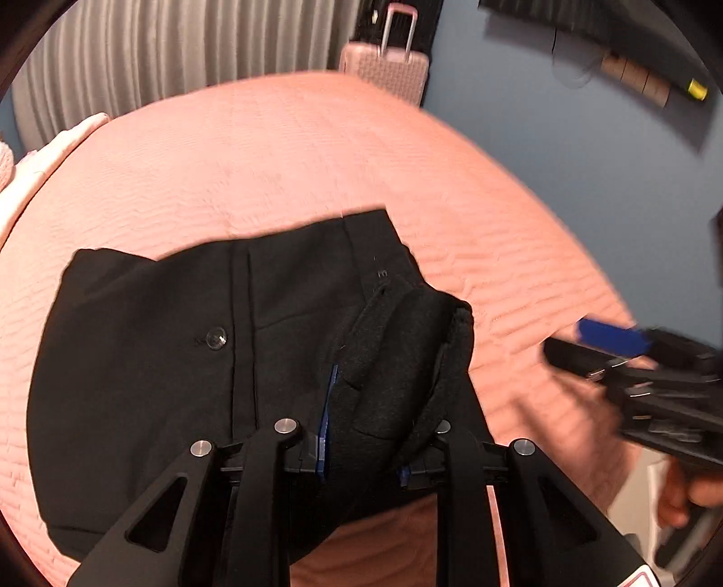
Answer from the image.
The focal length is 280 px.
Question: Of the point at (587, 311) and the point at (170, 276), which lies nearer to the camera?
Answer: Going with the point at (170, 276).

Question: Estimate the camera's range to the pink quilted bed seen at (280, 149).
Answer: Maybe 34.9 cm.

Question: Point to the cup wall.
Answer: No cup wall in view, so I can't say.

Question: Where in the image do you see a blue wall, and how far from the camera (in centimeters)?
Answer: (564, 135), 64.7 cm

Question: How much is the distance from the point at (326, 327) to the point at (229, 310)?
Answer: Looks like 6.8 cm.

Question: Give a pixel on the black pants, and its distance along the optical axis in centimeters.
Answer: (180, 361), 14.9 cm

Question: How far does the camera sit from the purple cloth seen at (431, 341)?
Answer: I can't answer that: there isn't a purple cloth in the photo.

Question: Give the pixel coordinates of a button.
Answer: (215, 337)

